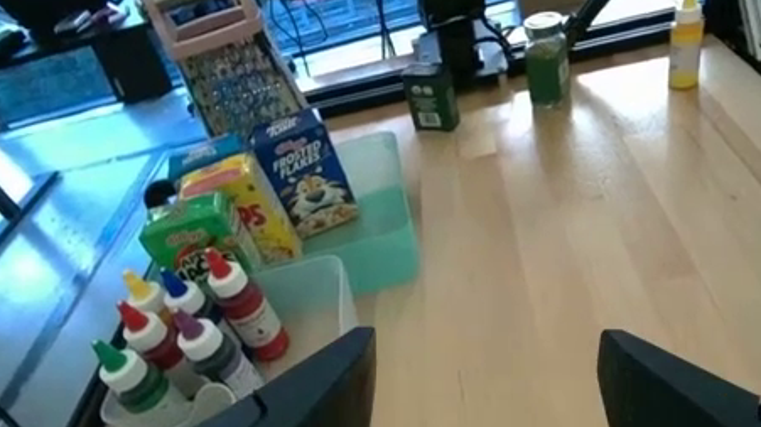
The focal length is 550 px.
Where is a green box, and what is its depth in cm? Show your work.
Position in the image: (191, 225)
Endpoints: (186, 199), (207, 275)
Apparent size = √((207 - 186)² + (275 - 199)²) = 79 px
Physical size ≈ 6.8 cm
Depth = focal length · physical size / apparent size = 550 · 6.8 / 79 = 47.3 cm
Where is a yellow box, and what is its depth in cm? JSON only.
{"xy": [233, 176], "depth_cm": 48.8}
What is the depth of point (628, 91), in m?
0.686
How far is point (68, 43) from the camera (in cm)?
181.4
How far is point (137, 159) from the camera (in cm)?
281.7
